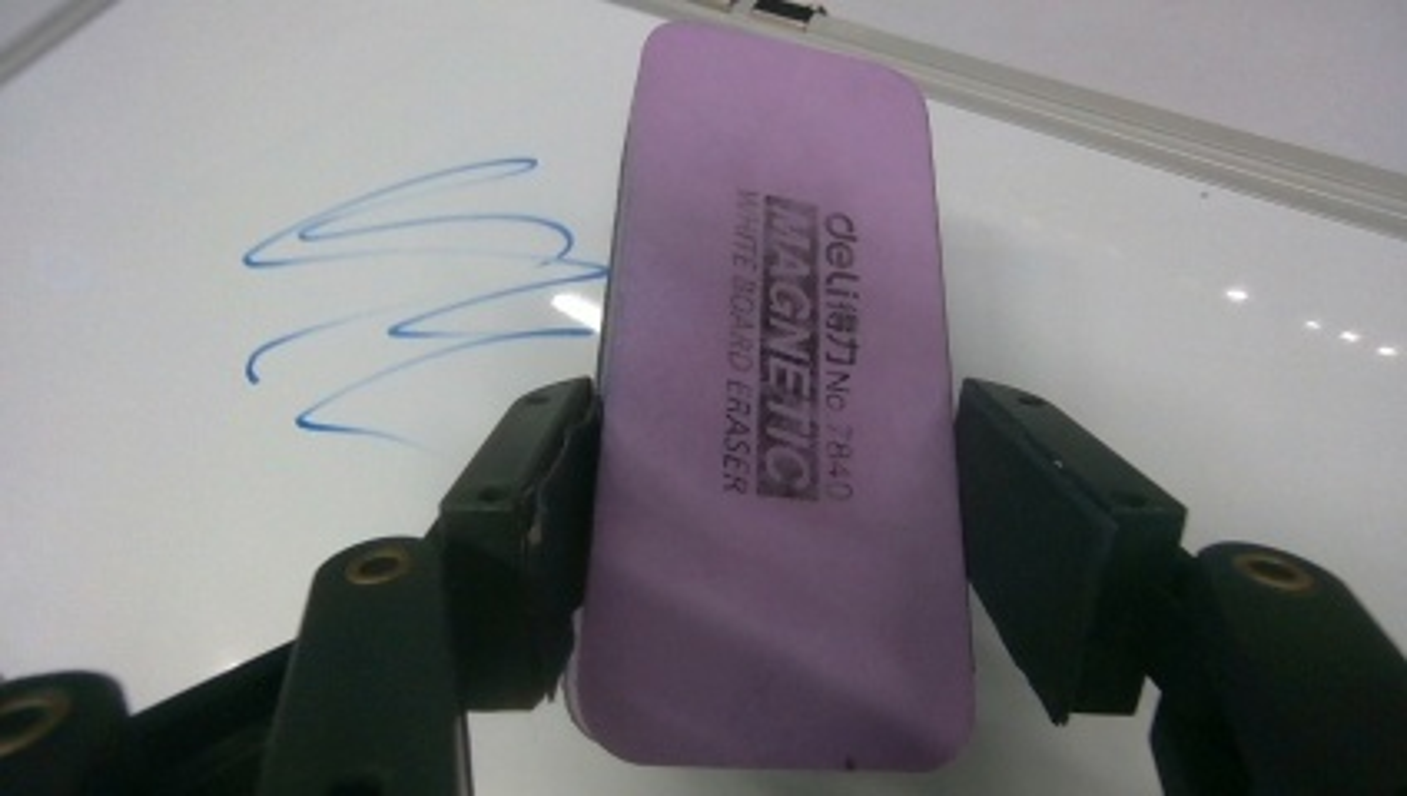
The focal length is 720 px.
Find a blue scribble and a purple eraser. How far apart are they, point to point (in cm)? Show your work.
Blue scribble: at (363, 227), depth ≈ 19.9 cm
Purple eraser: at (774, 648), depth ≈ 8.3 cm
Gap across the image ≈ 12.7 cm
Depth gap = 19.9 − 8.3 = 11.6 cm
Distance = √(gap across the image² + depth gap²) = √(12.7² + 11.6²) = 17.2 cm
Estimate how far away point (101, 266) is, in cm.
20.6
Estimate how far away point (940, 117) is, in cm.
18.9
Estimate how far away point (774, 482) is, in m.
0.089
